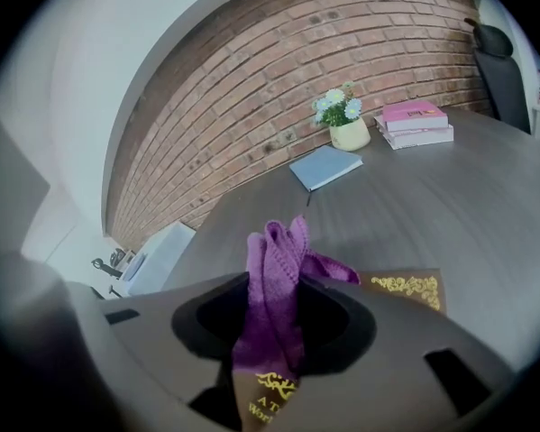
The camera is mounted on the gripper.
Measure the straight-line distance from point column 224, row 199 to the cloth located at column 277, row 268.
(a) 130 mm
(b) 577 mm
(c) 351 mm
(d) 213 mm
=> b
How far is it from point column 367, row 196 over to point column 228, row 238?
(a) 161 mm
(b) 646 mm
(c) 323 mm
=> c
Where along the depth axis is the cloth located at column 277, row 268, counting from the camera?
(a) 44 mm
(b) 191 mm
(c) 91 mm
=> c
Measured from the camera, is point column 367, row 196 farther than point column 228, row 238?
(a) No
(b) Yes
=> a
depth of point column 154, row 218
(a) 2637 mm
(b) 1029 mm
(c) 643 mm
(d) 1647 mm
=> b
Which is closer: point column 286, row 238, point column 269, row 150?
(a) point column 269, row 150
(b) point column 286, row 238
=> b
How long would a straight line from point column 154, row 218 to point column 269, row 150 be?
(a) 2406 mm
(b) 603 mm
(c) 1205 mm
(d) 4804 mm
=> c
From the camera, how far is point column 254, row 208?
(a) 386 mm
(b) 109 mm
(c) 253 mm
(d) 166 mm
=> a
